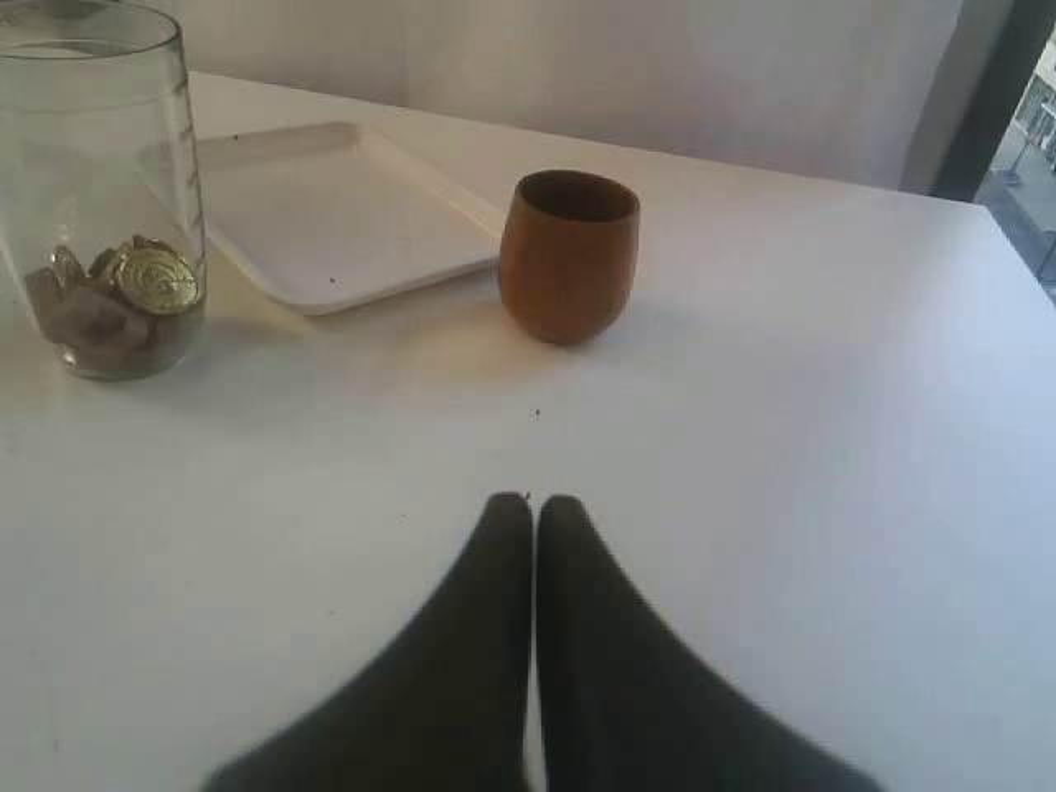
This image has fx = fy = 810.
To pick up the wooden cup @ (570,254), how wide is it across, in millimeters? 72 mm.
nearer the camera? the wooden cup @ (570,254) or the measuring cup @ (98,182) The measuring cup.
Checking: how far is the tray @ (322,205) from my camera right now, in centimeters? 54.8 cm.
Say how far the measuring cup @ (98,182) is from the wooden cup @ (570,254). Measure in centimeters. 20.6 cm.
